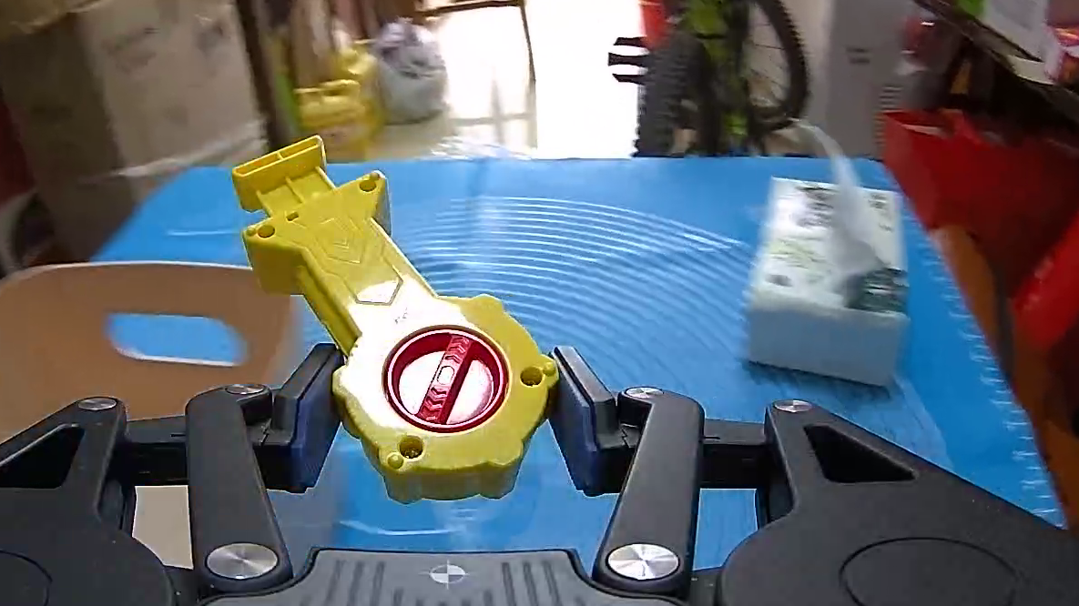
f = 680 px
Q: With zero at the image's left edge, would a horizontal ruler reading at the tissue pack seen at (x=829, y=288) exceed one at the red disc seen at (x=454, y=378)?
A: Yes.
Q: After a quarter turn clockwise, is the red disc seen at (x=454, y=378) below or above the tissue pack seen at (x=829, y=288)?
A: Above.
Q: Assuming the tissue pack seen at (x=829, y=288) and the red disc seen at (x=454, y=378) were identical in real size, which would cover fewer pixels, the tissue pack seen at (x=829, y=288) or the red disc seen at (x=454, y=378)?
A: The tissue pack.
Q: If the camera had to face the bin seen at (x=24, y=343) squarely, which way would it rotate, right or left?
A: Left.
Q: If this photo were flipped top to bottom, which half would the part of the bin seen at (x=24, y=343) appear in, left or right?
A: Left.
